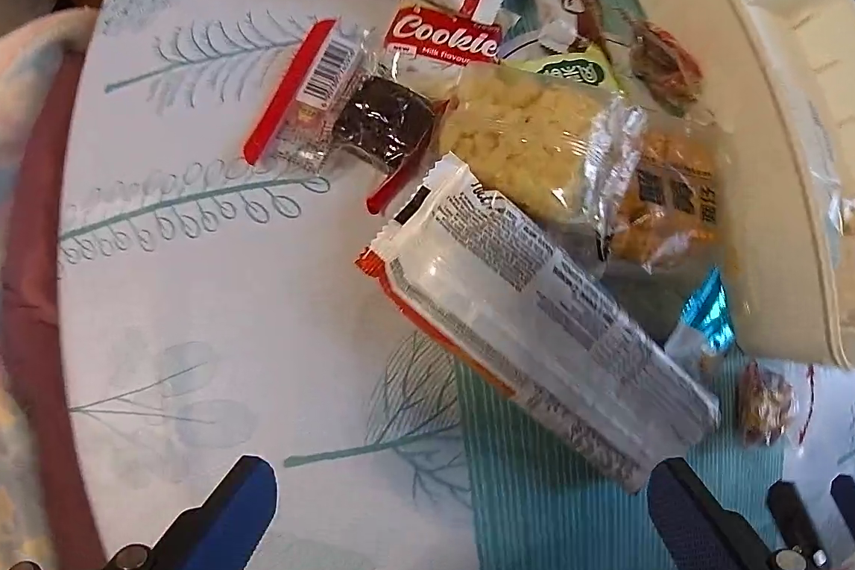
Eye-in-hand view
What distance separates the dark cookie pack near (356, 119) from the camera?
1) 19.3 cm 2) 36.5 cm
1
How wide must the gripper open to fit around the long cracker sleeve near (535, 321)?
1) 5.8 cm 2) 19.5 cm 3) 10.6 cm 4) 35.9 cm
1
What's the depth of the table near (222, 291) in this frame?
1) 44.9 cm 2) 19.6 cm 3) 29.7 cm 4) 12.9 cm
2
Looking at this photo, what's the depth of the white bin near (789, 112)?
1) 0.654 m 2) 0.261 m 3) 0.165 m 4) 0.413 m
3
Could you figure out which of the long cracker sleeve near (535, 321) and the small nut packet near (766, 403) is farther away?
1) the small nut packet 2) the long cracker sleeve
1
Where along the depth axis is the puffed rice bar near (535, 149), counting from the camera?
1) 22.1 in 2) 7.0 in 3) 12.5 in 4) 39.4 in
2
